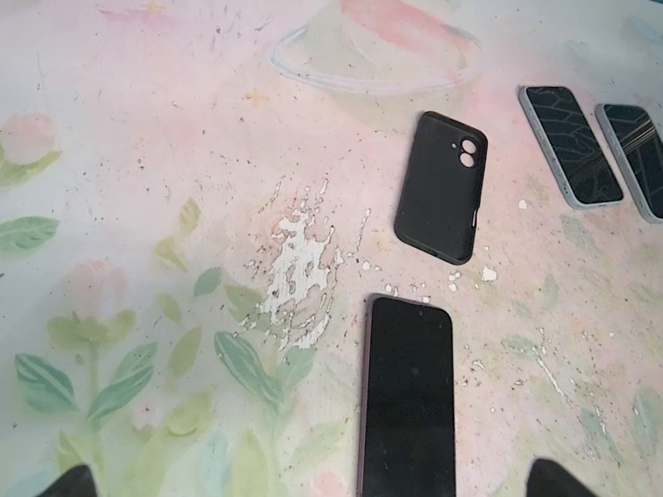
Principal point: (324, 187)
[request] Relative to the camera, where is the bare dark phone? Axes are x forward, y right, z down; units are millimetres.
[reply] (324, 73, 126)
